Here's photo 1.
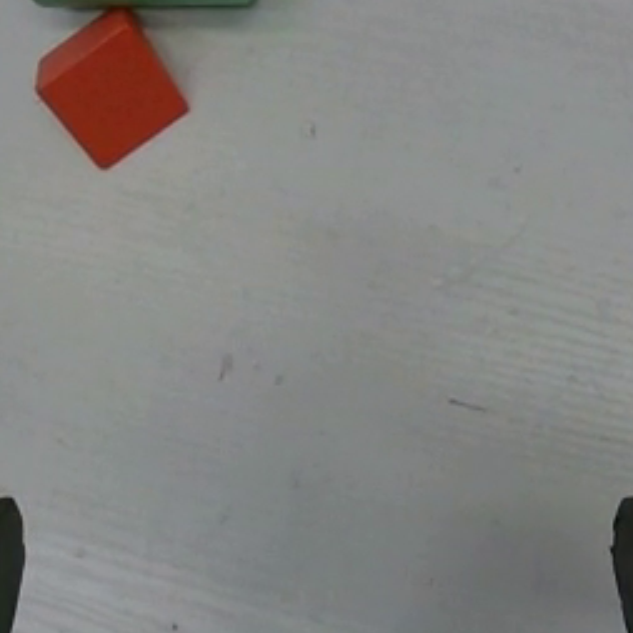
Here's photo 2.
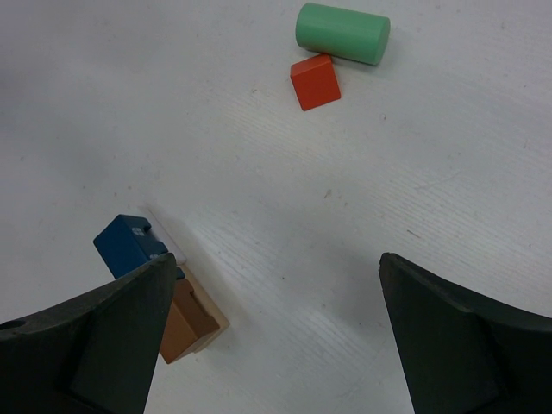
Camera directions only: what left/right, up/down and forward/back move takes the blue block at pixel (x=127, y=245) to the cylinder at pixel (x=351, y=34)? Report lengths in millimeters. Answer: 149 mm to the right, 136 mm up, 10 mm back.
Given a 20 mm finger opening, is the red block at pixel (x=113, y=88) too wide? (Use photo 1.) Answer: Yes.
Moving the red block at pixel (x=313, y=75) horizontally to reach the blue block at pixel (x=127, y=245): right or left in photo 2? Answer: Left.
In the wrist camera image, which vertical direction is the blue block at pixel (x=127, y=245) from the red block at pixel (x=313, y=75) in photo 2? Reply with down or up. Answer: Down.
